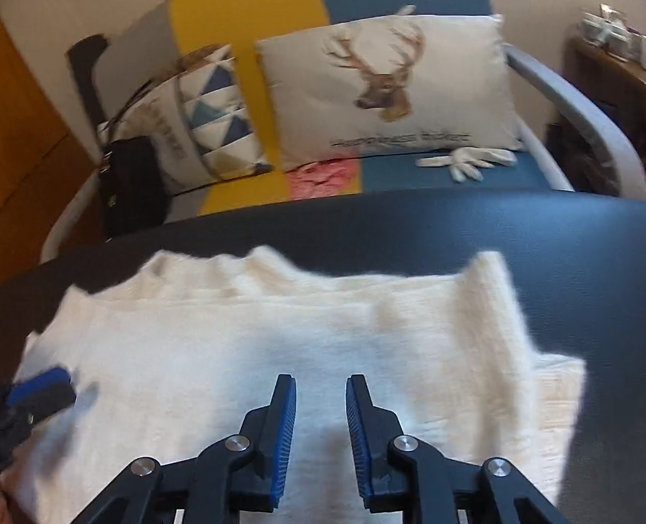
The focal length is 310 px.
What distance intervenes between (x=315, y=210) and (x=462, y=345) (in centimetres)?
17.8

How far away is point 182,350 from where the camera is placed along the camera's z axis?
182 millimetres

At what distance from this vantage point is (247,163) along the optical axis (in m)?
0.684

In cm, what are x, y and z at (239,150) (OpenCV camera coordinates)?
(-18.7, -25.6, 66.1)

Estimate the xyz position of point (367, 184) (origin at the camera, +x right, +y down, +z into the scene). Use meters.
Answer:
(0.082, -0.147, 0.574)

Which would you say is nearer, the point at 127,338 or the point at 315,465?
the point at 315,465

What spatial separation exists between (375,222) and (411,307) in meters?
0.101

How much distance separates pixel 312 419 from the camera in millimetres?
131

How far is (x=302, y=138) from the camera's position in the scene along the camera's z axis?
1.991 ft

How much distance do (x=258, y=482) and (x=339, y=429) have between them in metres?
0.072

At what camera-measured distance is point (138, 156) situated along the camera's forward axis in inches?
24.05

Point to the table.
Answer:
[606, 275]

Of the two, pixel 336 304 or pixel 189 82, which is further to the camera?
pixel 189 82

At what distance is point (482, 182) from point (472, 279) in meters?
0.435

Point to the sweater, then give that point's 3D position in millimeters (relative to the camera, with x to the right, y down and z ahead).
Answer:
[226,341], at (-60, 48, 180)

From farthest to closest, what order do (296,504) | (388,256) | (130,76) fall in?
(130,76)
(388,256)
(296,504)

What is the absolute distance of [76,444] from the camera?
0.462ft

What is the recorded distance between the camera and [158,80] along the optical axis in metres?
0.605

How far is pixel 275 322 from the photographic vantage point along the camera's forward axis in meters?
0.184
